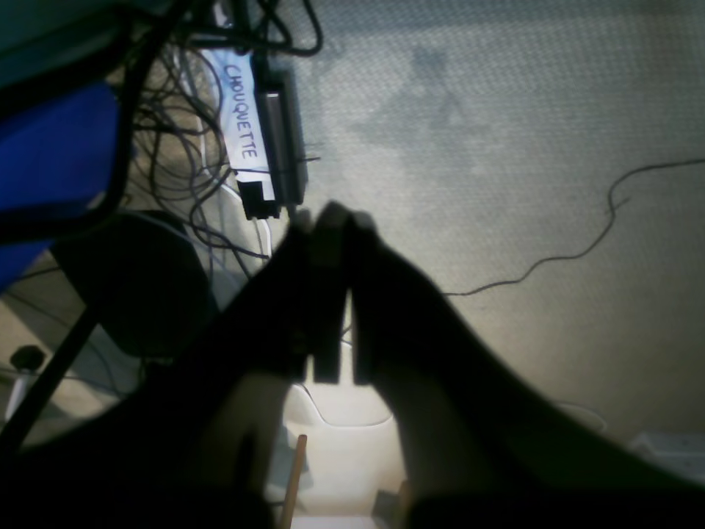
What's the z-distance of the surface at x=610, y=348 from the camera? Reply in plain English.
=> From where the picture was taken, the surface at x=610, y=348 is about 941 mm away.
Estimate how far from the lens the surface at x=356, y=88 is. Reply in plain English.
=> From the viewpoint of this photo, the surface at x=356, y=88 is 568 mm away.
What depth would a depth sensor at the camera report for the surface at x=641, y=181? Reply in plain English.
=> As far as I can tell, the surface at x=641, y=181 is 676 mm from the camera.
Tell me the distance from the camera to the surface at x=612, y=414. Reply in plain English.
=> As far as I can tell, the surface at x=612, y=414 is 1112 mm from the camera.
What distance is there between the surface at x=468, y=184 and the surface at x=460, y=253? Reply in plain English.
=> Between the surface at x=468, y=184 and the surface at x=460, y=253, the distance is 140 mm.
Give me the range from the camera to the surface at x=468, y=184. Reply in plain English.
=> From where the picture was taken, the surface at x=468, y=184 is about 668 mm away.
